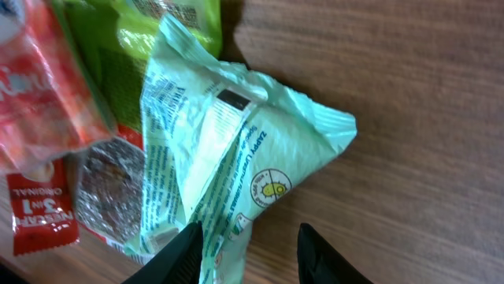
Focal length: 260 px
Question: For the fingers to point straight at the pale green packet at x=240, y=135, how much horizontal and vertical travel is needed, in inches? Return JSON. Positive means right and down.
Answer: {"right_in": -0.1, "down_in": -1.5}

Question: how far in front of the tool tip is the pale green packet at x=240, y=135, along the approach
Report lengths in inches. Return JSON.
Answer: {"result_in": 0.3}

Question: I'm the arm. In my wrist camera, how far is the glossy green snack bag at x=114, y=24 above or below where I'm pointing, in inches? Return JSON. Count down as positive.
Answer: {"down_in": -2.8}

Question: gripper to the glossy green snack bag at x=114, y=24: go left or go right? Return JSON.
Answer: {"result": "left"}

